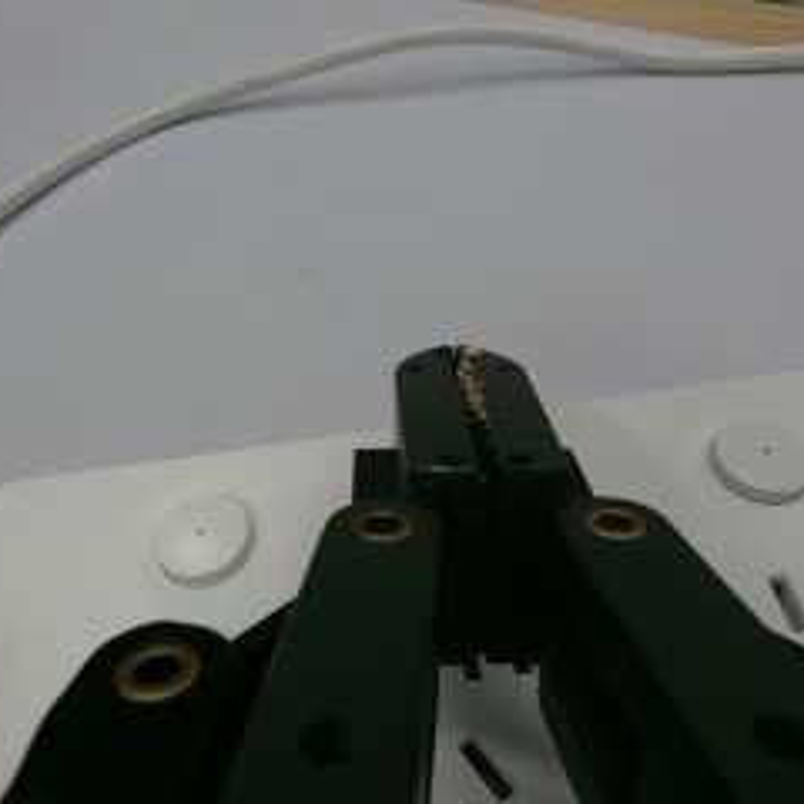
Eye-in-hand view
How wide is the round button at (202, 537) where the fingers would close on it? [cm]

Approximately 1.4 cm

Please report the distance between the lens and the round button at (202, 537). [cm]

Approximately 10.4 cm

